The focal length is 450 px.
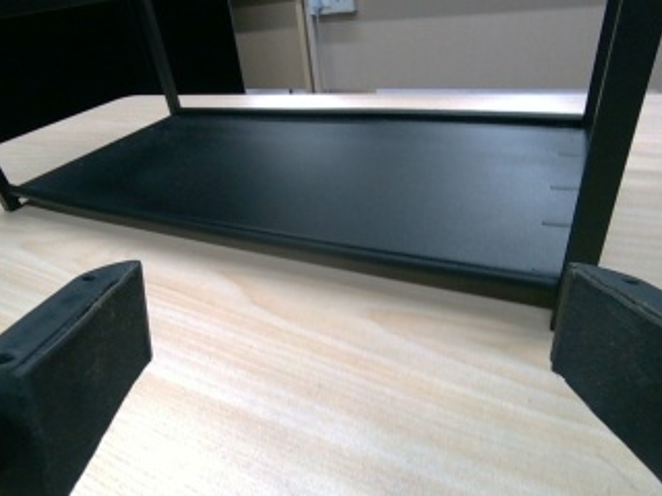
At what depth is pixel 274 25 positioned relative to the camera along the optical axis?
5.478ft

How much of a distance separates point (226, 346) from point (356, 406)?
61 millimetres

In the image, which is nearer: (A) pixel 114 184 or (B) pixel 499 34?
(A) pixel 114 184

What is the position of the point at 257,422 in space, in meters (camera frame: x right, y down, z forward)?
(-0.025, 0.059, 0.150)

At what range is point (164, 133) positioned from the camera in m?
0.417

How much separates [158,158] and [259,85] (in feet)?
5.313

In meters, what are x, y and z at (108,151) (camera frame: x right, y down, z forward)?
(-0.195, -0.084, 0.384)

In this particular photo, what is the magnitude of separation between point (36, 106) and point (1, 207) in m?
0.975

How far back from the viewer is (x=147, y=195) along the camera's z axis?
29.5cm

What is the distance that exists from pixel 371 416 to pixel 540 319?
0.262 feet

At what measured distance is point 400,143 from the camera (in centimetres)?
32.6

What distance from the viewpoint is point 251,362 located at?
17.3 centimetres

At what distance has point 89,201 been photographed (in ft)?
0.967

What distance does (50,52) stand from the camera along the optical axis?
1111mm

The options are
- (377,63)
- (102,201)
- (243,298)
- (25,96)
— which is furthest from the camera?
(377,63)

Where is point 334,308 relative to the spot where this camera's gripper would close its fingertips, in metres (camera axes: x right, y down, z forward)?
(-0.002, 0.020, 0.082)

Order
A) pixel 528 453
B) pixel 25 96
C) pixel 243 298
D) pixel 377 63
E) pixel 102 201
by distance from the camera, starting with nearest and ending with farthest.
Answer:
1. pixel 528 453
2. pixel 243 298
3. pixel 102 201
4. pixel 25 96
5. pixel 377 63

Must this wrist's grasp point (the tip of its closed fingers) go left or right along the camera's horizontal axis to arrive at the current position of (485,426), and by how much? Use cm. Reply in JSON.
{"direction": "right", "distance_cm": 4.5}

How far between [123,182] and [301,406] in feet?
0.784

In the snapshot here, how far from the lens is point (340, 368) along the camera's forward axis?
167 mm

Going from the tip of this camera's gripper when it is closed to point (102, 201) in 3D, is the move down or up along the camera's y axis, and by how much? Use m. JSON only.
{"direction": "up", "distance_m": 0.038}

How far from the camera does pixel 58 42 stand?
3.696 feet

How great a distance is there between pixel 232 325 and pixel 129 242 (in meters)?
0.113

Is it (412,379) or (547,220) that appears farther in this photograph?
(547,220)

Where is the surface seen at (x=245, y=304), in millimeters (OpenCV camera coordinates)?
(-39, 26, 203)

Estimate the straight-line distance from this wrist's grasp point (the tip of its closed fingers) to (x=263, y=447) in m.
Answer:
0.068

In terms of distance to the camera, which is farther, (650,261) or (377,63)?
(377,63)
